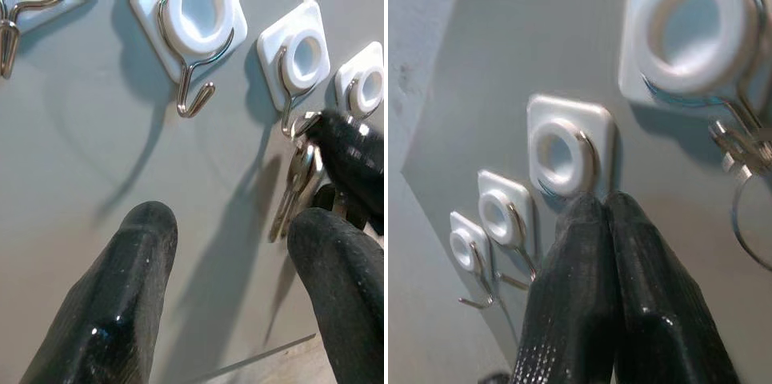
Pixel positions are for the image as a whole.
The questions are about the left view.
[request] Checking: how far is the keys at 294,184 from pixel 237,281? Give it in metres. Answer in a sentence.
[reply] Measured point to point, the keys at 294,184 and pixel 237,281 are 0.07m apart.
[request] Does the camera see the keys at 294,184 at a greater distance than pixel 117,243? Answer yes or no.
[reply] yes
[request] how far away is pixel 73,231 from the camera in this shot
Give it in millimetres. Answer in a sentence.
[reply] Seen from the camera, pixel 73,231 lies at a depth of 140mm.
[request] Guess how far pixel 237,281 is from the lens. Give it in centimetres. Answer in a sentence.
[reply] Pixel 237,281 sits 20cm from the camera.
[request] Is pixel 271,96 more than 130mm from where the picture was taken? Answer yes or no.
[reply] yes
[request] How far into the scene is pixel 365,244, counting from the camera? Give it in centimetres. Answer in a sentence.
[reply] Seen from the camera, pixel 365,244 lies at a depth of 7cm.
